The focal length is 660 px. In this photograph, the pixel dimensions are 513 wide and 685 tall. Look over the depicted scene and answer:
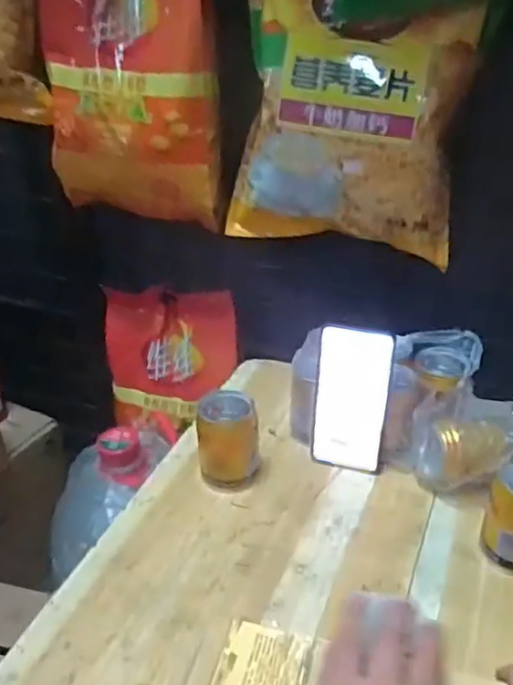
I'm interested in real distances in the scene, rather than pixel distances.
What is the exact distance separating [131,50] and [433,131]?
0.363m

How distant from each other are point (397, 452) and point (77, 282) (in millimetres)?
610

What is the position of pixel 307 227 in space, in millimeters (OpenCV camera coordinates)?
(61, -136, 795)

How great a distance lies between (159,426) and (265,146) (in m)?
0.469

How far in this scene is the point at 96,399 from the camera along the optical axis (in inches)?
44.10

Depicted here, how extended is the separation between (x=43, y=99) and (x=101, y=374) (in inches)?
17.43

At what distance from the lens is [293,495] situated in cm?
68.3

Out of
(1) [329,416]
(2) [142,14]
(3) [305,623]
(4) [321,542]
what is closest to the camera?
(3) [305,623]

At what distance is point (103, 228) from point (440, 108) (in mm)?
538

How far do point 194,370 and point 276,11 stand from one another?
504 mm

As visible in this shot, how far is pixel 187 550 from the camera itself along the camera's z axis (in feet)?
2.055

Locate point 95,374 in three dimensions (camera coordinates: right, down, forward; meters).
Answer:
(-0.273, 0.056, 1.114)

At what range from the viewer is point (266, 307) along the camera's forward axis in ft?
3.051

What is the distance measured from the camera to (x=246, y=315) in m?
0.944

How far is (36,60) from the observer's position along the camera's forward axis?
0.845 meters

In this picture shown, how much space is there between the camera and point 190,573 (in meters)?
0.604

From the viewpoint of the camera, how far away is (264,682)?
420 mm

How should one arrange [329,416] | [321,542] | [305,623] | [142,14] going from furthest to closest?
[142,14], [329,416], [321,542], [305,623]

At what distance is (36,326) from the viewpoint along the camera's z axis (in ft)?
3.649

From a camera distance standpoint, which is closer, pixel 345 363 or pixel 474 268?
pixel 345 363

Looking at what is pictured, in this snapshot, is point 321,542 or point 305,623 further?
point 321,542

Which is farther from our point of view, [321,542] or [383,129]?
[383,129]

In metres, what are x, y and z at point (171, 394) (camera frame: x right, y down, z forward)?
(-0.134, 0.081, 1.029)
